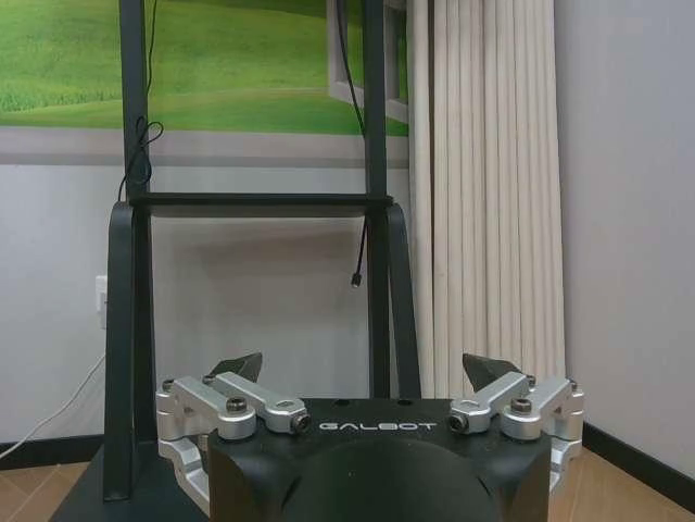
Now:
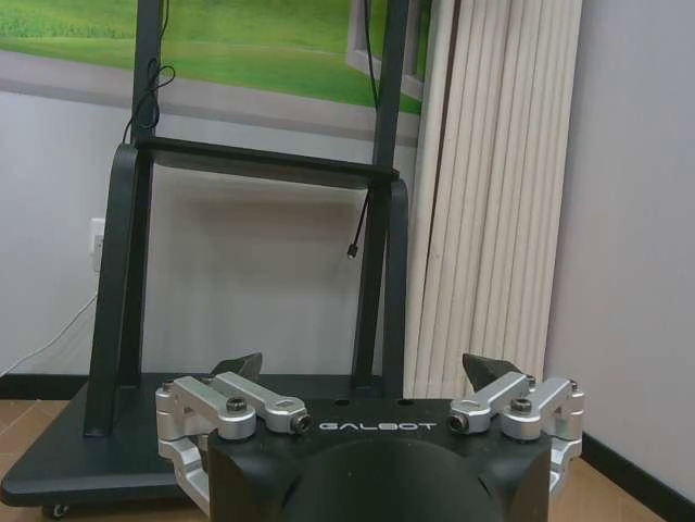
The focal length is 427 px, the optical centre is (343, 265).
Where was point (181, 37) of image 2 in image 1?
[167, 91]
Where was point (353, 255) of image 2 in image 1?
[357, 283]
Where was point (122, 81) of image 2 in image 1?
[114, 139]
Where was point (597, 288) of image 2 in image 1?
[609, 289]
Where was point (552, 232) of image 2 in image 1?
[555, 236]
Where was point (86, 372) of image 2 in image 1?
[102, 431]
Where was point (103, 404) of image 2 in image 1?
[121, 465]
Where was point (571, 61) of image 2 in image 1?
[551, 67]
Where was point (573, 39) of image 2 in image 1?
[550, 46]
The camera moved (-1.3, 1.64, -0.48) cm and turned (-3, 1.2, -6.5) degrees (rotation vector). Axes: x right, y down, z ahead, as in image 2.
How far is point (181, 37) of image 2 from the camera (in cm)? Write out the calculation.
Same point in image 1: (167, 91)
Lens distortion: small
With the camera's turn undone = (167, 91) rotated by (3, -1.2, 6.5) degrees = (175, 43)
Parallax in x = 175 - 181 = -6 px, too small to triangulate
Estimated depth ~ 98.5 cm
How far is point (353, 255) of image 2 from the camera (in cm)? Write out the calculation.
Same point in image 1: (357, 283)
Lens distortion: small
With the camera's turn undone = (357, 283) rotated by (3, -1.2, 6.5) degrees = (347, 262)
Parallax in y = 262 - 255 = 7 px, too small to triangulate
Estimated depth ~ 97.9 cm
